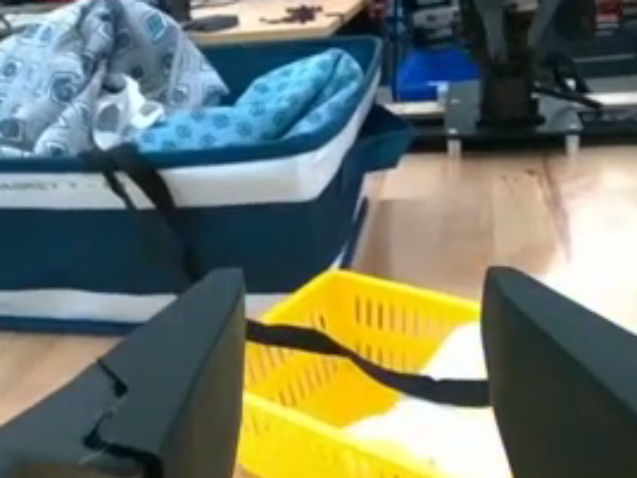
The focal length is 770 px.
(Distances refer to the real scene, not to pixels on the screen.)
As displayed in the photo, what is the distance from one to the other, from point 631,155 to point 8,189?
1.752 feet

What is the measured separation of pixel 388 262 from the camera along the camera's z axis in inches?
22.05

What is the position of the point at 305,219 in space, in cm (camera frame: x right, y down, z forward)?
(-0.8, -1.1, 42.4)

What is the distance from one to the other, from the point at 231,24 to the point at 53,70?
60.43 inches

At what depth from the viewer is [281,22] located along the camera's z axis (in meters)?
1.923

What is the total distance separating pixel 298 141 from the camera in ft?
1.316

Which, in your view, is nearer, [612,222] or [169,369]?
[169,369]

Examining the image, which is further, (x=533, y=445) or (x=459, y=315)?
(x=459, y=315)

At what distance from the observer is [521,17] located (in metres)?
0.561

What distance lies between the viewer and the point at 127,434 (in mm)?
64

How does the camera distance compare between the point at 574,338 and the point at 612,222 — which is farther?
the point at 612,222

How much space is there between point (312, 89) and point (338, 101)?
2.1 centimetres

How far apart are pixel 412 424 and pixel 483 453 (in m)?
0.033

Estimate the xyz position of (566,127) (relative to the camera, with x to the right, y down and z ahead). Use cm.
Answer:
(23.1, -10.5, 72.0)

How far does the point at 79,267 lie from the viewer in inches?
18.23

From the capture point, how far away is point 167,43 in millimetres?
539

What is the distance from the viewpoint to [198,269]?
445 mm
